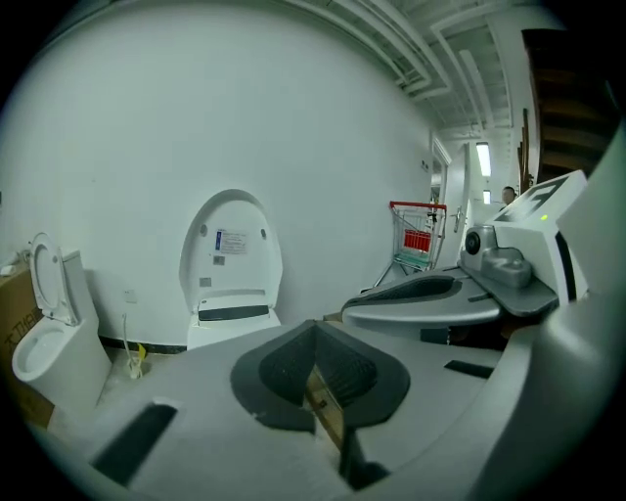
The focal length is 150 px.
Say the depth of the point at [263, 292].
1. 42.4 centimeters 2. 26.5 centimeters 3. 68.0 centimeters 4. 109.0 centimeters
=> 3
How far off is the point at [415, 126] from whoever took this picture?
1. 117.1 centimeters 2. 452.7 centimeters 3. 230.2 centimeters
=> 1
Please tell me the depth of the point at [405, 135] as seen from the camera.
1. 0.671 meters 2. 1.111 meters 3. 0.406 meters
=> 2
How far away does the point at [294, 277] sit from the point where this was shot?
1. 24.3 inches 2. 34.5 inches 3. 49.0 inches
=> 2
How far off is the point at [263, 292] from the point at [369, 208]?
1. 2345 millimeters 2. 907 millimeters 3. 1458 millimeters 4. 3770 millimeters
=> 2
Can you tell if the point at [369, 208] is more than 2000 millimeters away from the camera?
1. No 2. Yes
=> 1
